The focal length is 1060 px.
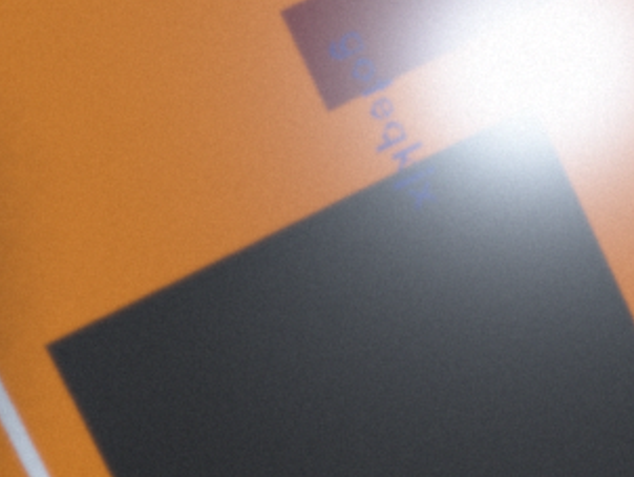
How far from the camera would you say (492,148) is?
0.10 m

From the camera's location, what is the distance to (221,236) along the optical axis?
0.321 ft

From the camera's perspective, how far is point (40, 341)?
9.6 centimetres

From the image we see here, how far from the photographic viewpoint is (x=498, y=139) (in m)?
0.10

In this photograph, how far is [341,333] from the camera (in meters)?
0.10

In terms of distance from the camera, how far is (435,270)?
0.331ft

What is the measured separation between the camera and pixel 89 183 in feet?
0.32

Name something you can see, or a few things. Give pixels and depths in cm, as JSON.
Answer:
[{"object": "book", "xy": [194, 234], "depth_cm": 9.8}]

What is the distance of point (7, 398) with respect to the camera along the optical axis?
0.10m
